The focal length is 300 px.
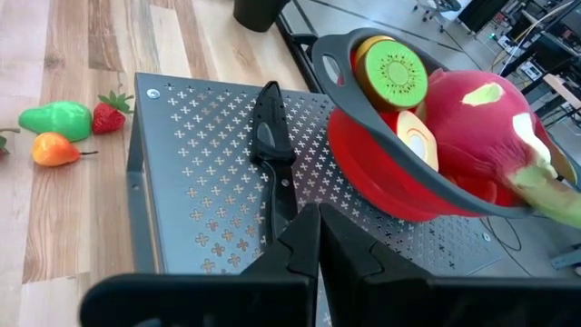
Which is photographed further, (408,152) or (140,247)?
(140,247)

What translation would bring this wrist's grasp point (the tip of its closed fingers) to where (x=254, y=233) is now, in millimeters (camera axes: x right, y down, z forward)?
(-34, 26, 83)

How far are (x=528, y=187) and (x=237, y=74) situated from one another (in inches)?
17.02

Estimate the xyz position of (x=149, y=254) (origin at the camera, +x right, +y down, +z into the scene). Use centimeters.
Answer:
(-13.6, 8.6, 28.2)

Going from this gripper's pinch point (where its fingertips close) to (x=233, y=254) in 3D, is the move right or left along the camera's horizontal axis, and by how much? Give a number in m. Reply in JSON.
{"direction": "left", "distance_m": 0.045}

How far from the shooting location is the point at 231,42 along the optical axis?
555mm

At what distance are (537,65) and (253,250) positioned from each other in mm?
3465

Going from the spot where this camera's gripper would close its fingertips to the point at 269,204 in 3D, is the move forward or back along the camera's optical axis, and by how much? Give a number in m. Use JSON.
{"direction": "forward", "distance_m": 0.092}

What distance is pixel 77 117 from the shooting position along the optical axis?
307 millimetres

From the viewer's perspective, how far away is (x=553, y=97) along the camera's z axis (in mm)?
2416

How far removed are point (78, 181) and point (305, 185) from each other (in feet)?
0.759

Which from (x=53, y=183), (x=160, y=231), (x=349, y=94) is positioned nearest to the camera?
(x=160, y=231)

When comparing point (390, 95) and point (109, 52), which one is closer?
point (390, 95)

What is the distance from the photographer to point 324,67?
7.66 inches

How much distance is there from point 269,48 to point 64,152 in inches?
16.94

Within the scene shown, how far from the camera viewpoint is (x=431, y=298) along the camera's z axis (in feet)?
0.115

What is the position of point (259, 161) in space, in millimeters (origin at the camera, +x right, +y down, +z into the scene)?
(-24, -3, 224)

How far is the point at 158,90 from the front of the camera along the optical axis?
0.737 feet

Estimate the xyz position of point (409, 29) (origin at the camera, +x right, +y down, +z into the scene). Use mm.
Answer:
(1672, -1904, 4122)

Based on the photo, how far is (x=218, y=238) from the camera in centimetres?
17.9

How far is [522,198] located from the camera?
0.687 feet

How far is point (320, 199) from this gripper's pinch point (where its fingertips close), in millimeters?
120

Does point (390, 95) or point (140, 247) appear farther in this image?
point (140, 247)

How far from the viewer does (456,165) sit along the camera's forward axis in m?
0.231

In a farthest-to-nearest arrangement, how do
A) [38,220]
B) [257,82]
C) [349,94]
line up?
[257,82] → [38,220] → [349,94]

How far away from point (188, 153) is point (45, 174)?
7.18 inches

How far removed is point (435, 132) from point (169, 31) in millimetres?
455
